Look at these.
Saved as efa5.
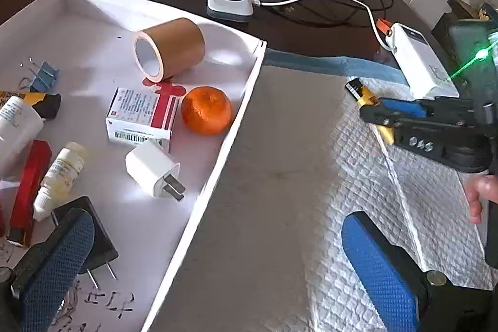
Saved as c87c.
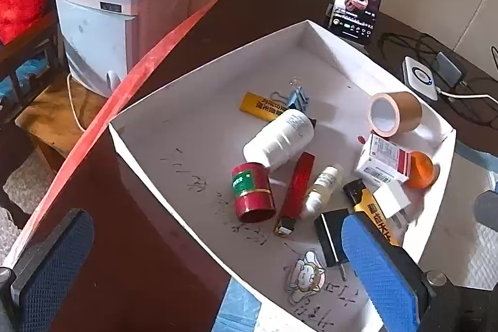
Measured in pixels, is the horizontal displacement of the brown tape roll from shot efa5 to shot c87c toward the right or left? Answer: Right
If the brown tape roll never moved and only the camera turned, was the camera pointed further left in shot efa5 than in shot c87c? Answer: No
